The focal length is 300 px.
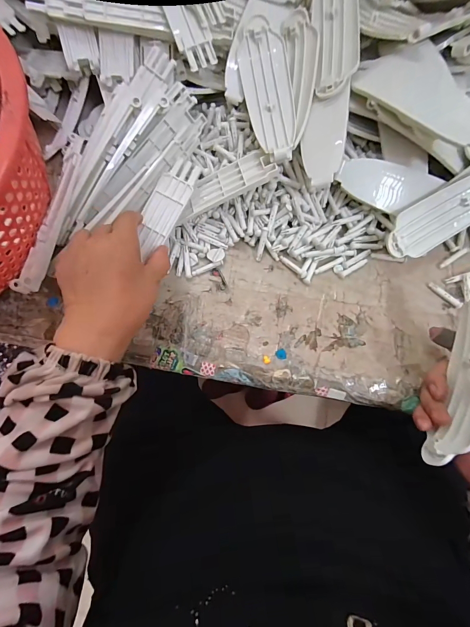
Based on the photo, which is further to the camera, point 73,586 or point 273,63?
point 273,63

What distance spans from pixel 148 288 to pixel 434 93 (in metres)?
0.33

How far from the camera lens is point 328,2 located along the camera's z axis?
32.4 centimetres

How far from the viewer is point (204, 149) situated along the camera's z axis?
0.36m

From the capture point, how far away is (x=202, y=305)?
1.131 feet

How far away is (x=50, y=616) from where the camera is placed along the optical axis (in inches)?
7.70

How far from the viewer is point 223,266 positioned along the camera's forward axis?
358mm

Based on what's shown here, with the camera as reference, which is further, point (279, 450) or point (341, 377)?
point (279, 450)

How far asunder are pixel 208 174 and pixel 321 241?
0.496 ft

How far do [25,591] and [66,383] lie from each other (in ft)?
0.43

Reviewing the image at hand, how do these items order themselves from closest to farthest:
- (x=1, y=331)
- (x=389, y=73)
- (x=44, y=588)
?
(x=44, y=588), (x=389, y=73), (x=1, y=331)

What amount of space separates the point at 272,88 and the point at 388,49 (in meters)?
0.14

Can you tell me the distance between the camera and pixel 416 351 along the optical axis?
0.32 m

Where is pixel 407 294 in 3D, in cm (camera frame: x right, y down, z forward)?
(19.6, -2.1, 33.9)

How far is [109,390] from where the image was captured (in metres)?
0.23

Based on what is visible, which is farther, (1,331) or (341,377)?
(1,331)

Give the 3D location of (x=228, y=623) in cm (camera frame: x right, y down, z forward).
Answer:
(-0.4, 17.2, 16.6)

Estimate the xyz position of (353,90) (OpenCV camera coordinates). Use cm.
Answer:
(12.3, -23.0, 30.9)

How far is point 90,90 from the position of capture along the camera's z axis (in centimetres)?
39.6

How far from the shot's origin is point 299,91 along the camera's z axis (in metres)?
0.33

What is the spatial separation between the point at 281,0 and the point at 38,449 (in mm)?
509

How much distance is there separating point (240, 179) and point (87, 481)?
0.33 metres

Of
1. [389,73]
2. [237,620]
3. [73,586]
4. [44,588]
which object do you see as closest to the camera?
[237,620]
